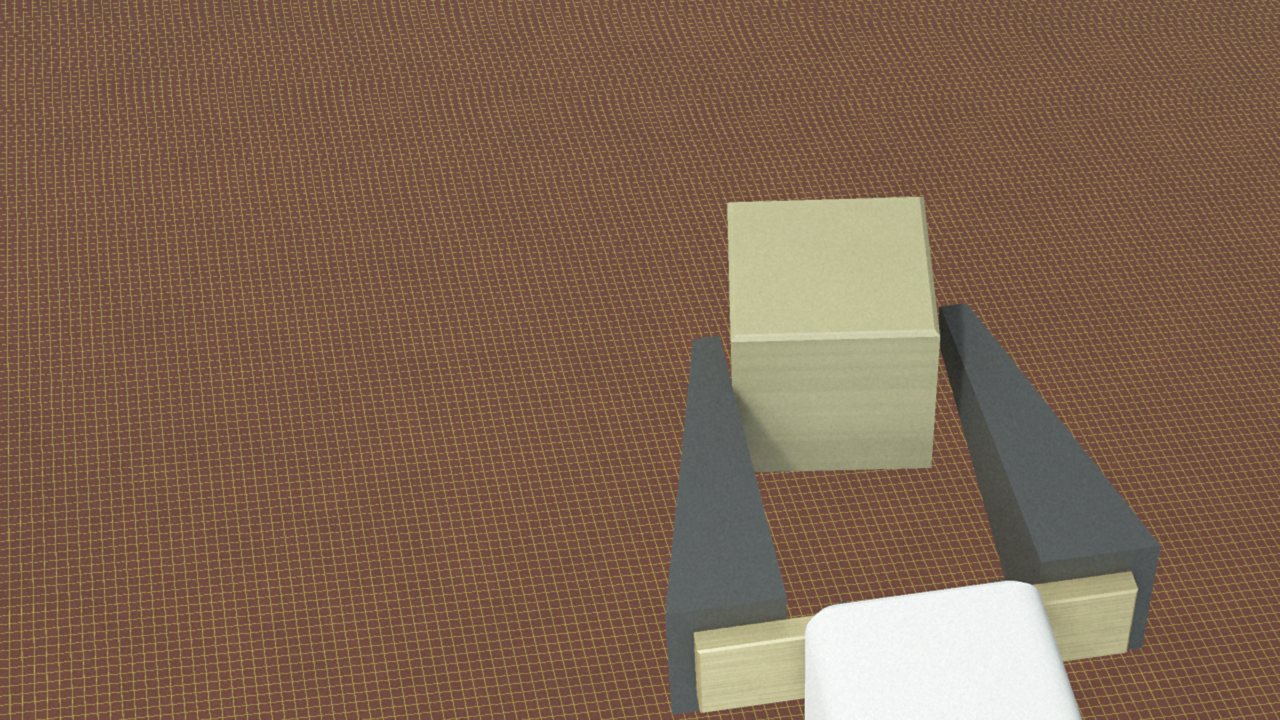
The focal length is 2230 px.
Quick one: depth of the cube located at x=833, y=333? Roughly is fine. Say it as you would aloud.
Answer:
fifty-three centimetres
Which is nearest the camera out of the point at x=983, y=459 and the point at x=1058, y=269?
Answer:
the point at x=983, y=459
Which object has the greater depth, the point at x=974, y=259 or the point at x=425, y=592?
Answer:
the point at x=974, y=259
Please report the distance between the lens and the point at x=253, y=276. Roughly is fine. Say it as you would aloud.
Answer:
two hundred five centimetres
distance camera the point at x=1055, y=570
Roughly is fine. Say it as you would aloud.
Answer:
forty-nine centimetres
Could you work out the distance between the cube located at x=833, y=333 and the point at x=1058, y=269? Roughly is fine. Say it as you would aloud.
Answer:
one hundred sixty-five centimetres
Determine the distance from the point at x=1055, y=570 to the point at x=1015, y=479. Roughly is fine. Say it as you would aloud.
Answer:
three centimetres
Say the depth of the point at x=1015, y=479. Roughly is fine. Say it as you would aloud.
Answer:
fifty-one centimetres
